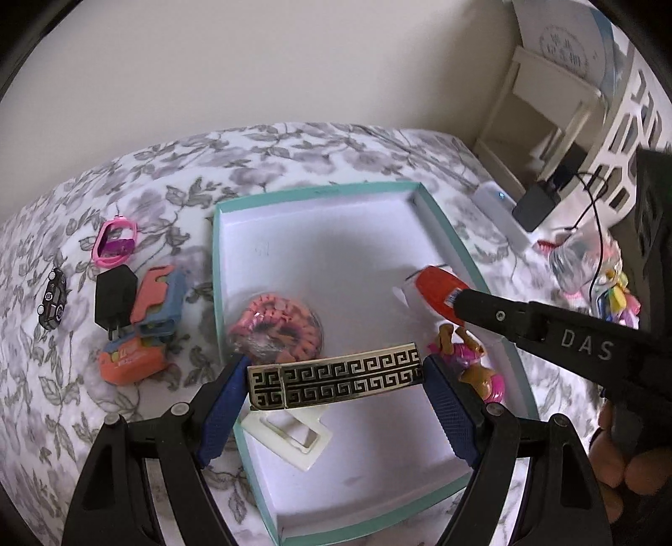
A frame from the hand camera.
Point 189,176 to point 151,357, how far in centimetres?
~24.2cm
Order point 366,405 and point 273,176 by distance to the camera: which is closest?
point 366,405
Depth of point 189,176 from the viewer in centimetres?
~28.1cm
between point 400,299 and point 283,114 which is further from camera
point 283,114
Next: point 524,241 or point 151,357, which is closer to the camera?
point 151,357
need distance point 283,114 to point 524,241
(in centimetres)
~43.4cm
